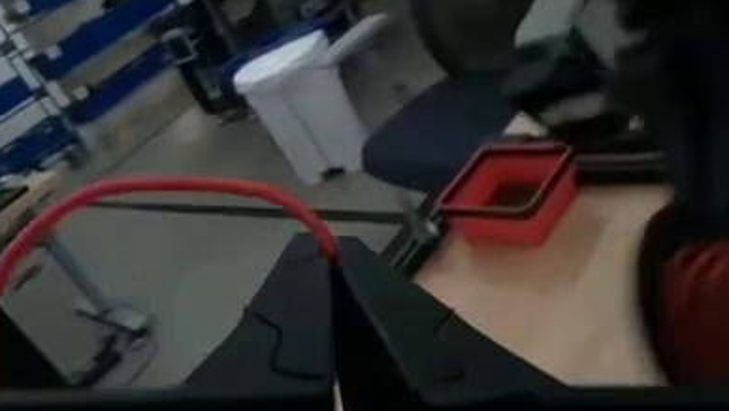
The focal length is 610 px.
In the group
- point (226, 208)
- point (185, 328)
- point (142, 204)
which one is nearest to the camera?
point (185, 328)

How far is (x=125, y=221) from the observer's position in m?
3.69

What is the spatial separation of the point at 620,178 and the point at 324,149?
2.19 meters

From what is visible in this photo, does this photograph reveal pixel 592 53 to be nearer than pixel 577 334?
Yes

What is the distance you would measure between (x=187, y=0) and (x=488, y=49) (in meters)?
2.72

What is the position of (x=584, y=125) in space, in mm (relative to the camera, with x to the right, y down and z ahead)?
(104, -39, 304)

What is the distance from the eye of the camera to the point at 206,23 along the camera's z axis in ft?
12.46

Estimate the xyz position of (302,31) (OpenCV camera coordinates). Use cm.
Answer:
(-32.4, -90.1, 308.1)

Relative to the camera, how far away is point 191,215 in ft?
10.73

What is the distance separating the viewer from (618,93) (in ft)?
0.83

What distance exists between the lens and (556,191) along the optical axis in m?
0.64

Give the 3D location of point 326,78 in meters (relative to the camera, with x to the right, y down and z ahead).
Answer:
(-0.167, -0.548, 2.596)

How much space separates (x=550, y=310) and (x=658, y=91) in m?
0.35

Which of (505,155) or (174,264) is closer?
(505,155)

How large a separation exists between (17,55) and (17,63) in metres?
0.06

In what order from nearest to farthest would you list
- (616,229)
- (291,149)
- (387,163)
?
(616,229) → (387,163) → (291,149)

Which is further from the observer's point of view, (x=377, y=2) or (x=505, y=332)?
(x=377, y=2)

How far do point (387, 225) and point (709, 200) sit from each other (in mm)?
2109

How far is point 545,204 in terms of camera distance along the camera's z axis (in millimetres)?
622

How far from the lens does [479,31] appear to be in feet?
5.39

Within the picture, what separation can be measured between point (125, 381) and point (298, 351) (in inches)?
95.64

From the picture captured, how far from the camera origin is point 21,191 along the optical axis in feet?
7.02

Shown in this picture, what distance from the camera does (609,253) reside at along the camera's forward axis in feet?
1.93
